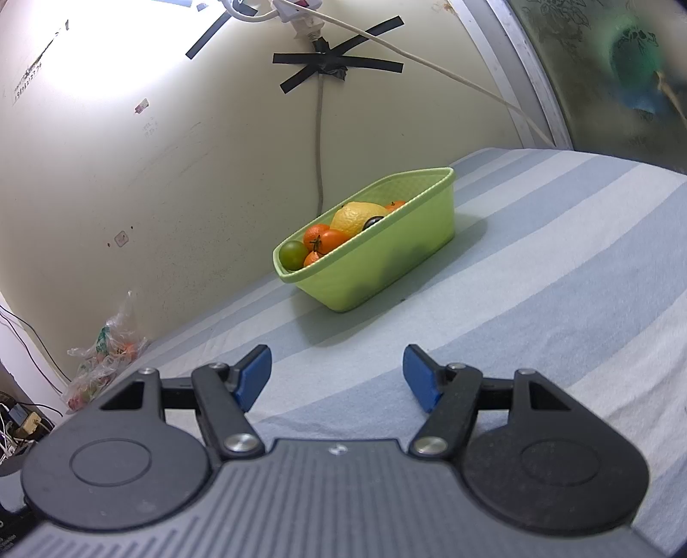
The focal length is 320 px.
Operator: Could you estimate how far the point at (264, 50) is from the camera (mm)?
Robot: 409
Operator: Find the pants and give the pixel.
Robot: Not visible
Operator: Camera distance of the green tomato (mm)?
Robot: 291
Operator: Can you see the yellow citrus? (yes/no)
Robot: Yes
Operator: For this image, determine the depth of the point at (194, 168). [mm]
Robot: 482
